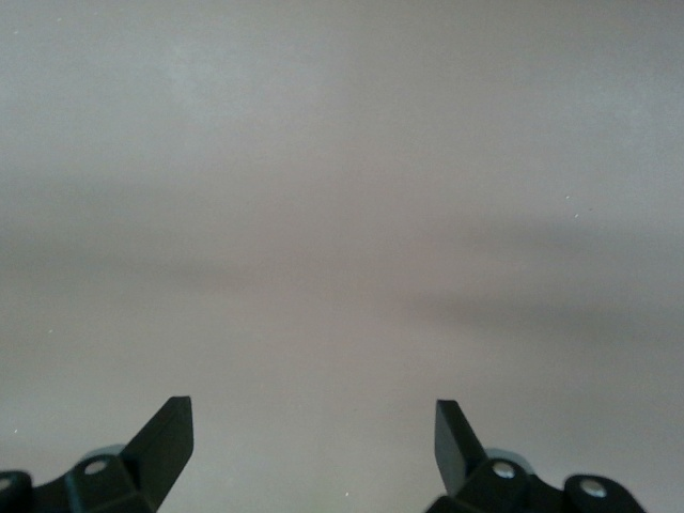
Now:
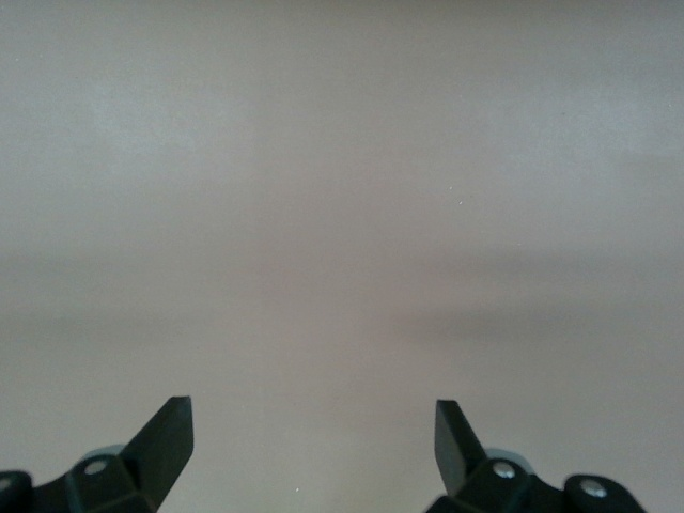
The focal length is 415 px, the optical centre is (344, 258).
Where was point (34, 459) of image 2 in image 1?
[91, 425]
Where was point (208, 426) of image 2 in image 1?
[262, 420]
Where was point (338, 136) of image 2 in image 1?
[442, 125]
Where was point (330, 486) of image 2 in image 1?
[381, 496]
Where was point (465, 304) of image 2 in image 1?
[561, 330]
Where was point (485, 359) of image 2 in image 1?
[574, 392]
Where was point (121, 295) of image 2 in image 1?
[185, 277]
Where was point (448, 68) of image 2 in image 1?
[590, 53]
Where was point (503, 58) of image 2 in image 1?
[666, 42]
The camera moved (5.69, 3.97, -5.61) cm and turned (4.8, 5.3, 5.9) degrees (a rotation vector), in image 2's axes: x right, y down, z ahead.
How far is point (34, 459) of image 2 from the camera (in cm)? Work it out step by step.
Same point in image 1: (91, 425)
Lens distortion: small
With the camera's turn undone = (91, 425) rotated by (-4.8, -5.3, -5.9) degrees = (45, 510)
Shift in y = 510 - 459 = 51 px
Pixels from centre = 510 - 258 = 252 px
Depth = (focal length * move down - pixels from centre * move ahead) / shift = (415 * 3.97 - 252 * (-5.61)) / 51 = (1647.55 - (-1413.72)) / 51 = 3061.27 / 51 = 60.0 cm
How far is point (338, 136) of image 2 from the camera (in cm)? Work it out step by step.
Same point in image 1: (442, 125)
Lens distortion: small
With the camera's turn undone = (442, 125) rotated by (-4.8, -5.3, -5.9) degrees = (389, 157)
Shift in x = 389 - 338 = 51 px
Pixels from centre = 389 - 344 = 45 px
Depth = (focal length * move right - pixels from centre * move ahead) / shift = (415 * 5.69 - 45 * (-5.61)) / 51 = (2361.35 - (-252.45)) / 51 = 2613.8 / 51 = 51.3 cm
